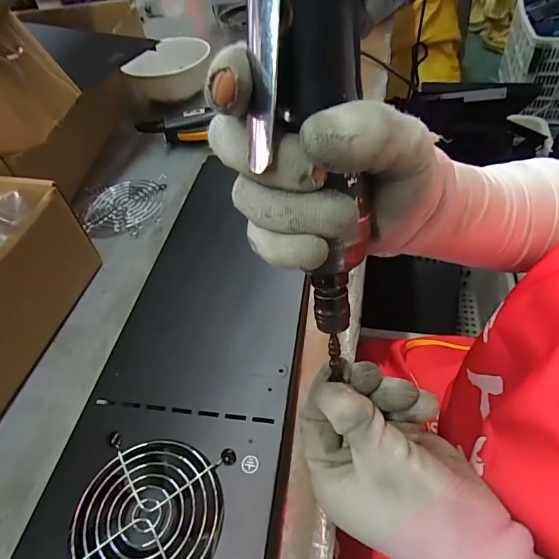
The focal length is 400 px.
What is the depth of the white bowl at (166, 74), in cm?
66.6
